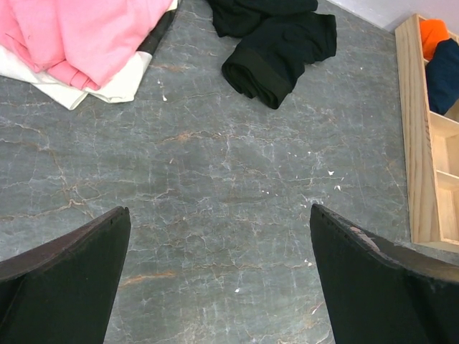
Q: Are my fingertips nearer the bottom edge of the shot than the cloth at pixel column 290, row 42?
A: yes
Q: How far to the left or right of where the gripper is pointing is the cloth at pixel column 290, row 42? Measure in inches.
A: 4.4 inches to the right
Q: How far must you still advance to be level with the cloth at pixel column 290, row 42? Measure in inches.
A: 15.0 inches
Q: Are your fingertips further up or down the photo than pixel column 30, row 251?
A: up
